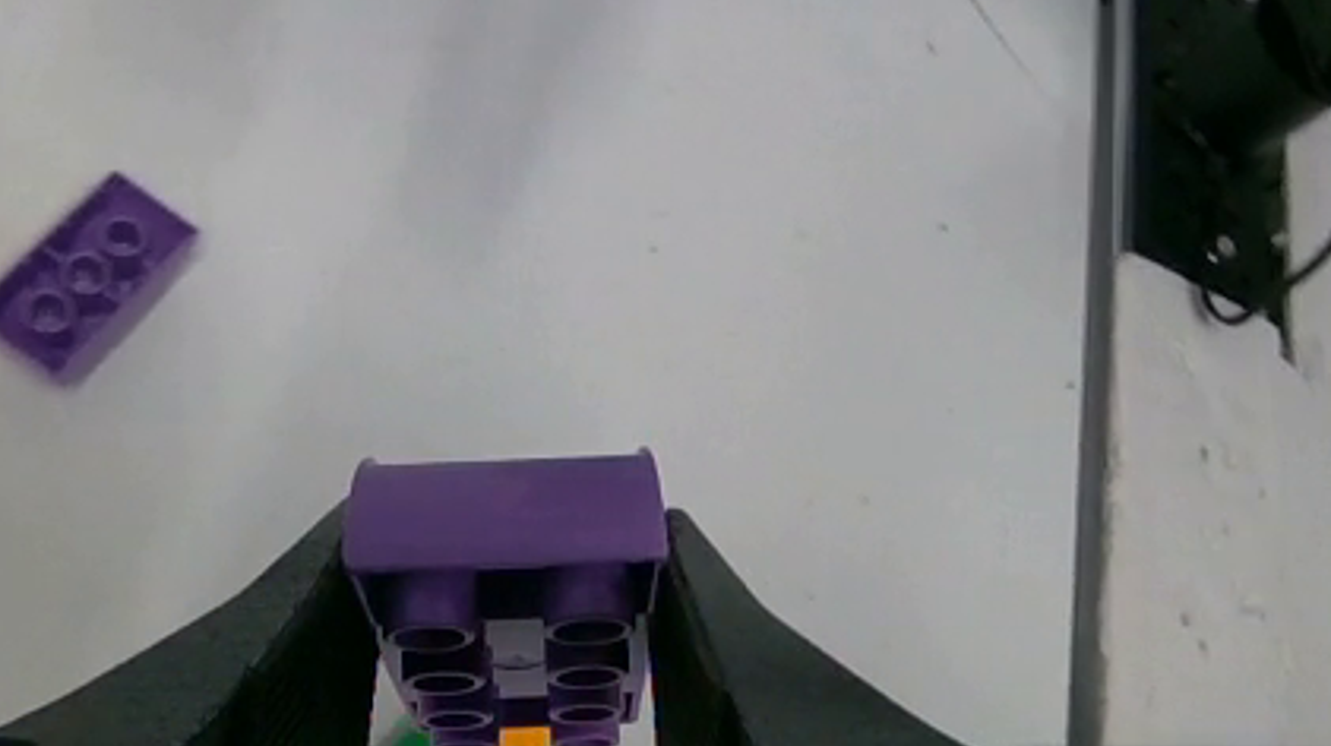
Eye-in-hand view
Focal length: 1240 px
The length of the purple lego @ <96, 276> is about 2.4 inches.
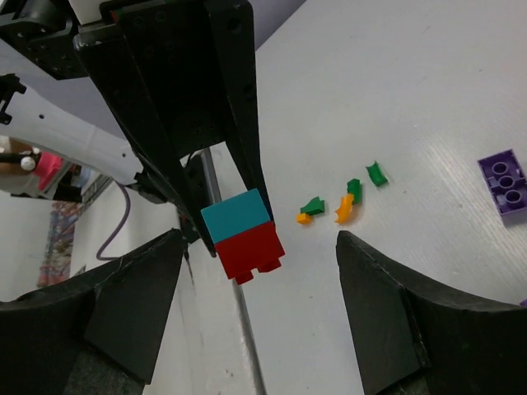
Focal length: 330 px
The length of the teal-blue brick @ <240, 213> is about 1.2 inches.
